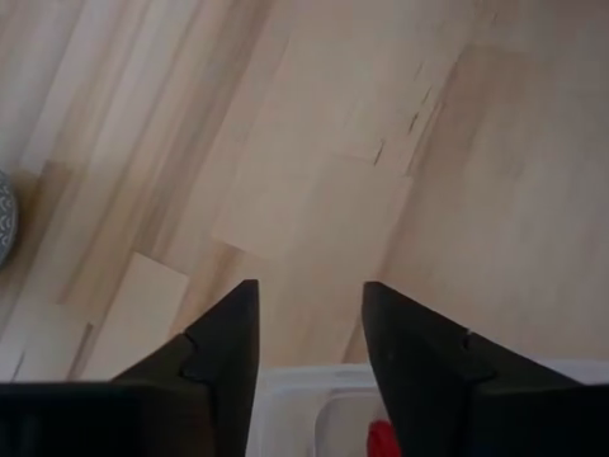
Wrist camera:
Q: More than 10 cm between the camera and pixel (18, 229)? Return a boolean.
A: True
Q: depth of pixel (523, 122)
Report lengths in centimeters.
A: About 20.0 cm.
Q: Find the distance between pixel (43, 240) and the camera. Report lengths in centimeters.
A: About 25.6 cm.
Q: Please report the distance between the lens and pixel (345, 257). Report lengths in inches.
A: About 8.2 in.
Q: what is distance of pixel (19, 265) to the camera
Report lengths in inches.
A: About 10.1 in.
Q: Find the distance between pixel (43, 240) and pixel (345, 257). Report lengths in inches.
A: About 7.8 in.
